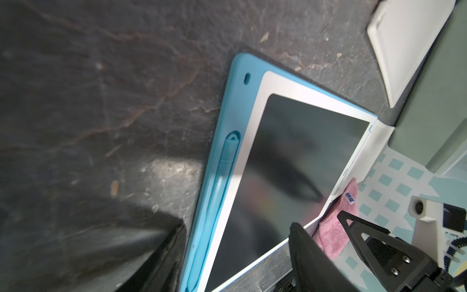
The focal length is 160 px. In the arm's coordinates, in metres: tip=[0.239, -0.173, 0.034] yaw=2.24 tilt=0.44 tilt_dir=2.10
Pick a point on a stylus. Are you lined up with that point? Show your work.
Stylus: pixel (231, 143)
Where the gripper would land: (223, 210)
Gap right in the picture ~ 0.007 m
Gap up in the picture ~ 0.047 m
Picture right, in the arm's axes = (cos(yaw), sin(yaw)) = (cos(2.24), sin(2.24)) = (-0.620, 0.784)
Picture up, in the arm's axes = (-sin(yaw), cos(yaw)) = (-0.784, -0.620)
Move = gap right * picture right + gap up * picture up = 0.007 * (-0.620, 0.784) + 0.047 * (-0.784, -0.620) = (-0.041, -0.024) m
Goal = tip + move = (0.239, -0.173) + (-0.041, -0.024) = (0.198, -0.197) m
Length of the move = sqrt((-0.041)**2 + (-0.024)**2) = 0.048 m
Lined up (within 0.02 m)? 0.048 >= 0.02, so no
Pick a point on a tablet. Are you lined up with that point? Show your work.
Tablet: pixel (291, 135)
Where the gripper would land: (223, 210)
Gap right in the picture ~ 0.055 m
Gap up in the picture ~ 0.038 m
Picture right, in the arm's axes = (cos(yaw), sin(yaw)) = (cos(2.24), sin(2.24)) = (-0.620, 0.784)
Picture up, in the arm's axes = (-sin(yaw), cos(yaw)) = (-0.784, -0.620)
Move = gap right * picture right + gap up * picture up = 0.055 * (-0.620, 0.784) + 0.038 * (-0.784, -0.620) = (-0.064, 0.020) m
Goal = tip + move = (0.239, -0.173) + (-0.064, 0.020) = (0.175, -0.153) m
Length of the move = sqrt((-0.064)**2 + 0.020**2) = 0.067 m
Lined up (within 0.02 m)? 0.067 >= 0.02, so no
